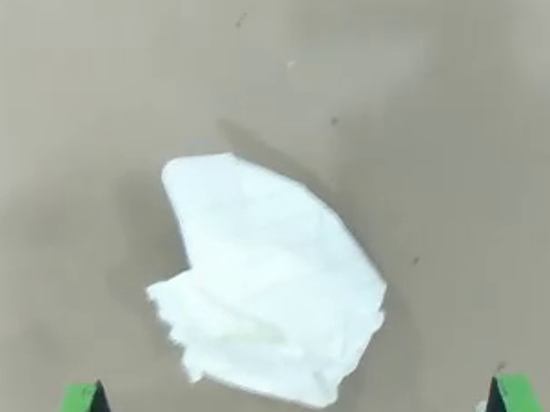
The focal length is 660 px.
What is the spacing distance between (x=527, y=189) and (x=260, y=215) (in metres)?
0.07

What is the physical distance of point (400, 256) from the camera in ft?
0.60

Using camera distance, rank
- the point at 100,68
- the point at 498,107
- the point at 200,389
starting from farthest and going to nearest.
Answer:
1. the point at 200,389
2. the point at 100,68
3. the point at 498,107

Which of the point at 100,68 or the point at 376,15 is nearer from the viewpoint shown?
the point at 376,15

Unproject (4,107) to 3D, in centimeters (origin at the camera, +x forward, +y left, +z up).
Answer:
(19.6, 8.6, 3.1)

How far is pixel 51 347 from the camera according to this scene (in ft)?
0.71

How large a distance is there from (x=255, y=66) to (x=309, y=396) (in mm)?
96

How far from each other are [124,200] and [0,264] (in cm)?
5.6

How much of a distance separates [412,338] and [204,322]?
0.06 meters

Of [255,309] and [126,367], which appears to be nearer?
[255,309]

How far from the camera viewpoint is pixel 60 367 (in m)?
0.22

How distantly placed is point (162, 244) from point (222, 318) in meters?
0.03

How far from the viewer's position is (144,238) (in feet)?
0.65

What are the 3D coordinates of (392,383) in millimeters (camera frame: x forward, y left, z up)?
(193, -35, -54)

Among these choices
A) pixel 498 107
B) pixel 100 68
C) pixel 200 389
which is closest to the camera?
pixel 498 107

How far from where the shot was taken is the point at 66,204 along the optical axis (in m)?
0.20

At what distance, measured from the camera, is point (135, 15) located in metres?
0.18

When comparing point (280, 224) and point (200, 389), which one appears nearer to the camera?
point (280, 224)

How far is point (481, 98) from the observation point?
6.47 inches

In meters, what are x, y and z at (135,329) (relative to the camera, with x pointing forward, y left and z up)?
(0.208, 0.046, -0.039)

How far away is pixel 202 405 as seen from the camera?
0.692 feet

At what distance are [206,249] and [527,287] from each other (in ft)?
0.30

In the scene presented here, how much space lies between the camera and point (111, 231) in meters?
0.20
